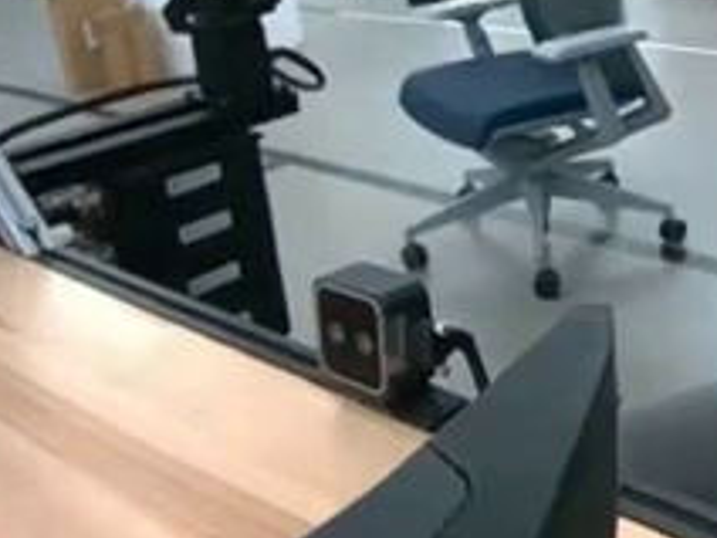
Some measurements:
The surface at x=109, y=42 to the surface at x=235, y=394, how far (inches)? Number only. 128.4
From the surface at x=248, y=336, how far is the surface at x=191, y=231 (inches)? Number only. 15.3
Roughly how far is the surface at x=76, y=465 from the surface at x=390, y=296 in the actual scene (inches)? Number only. 5.8
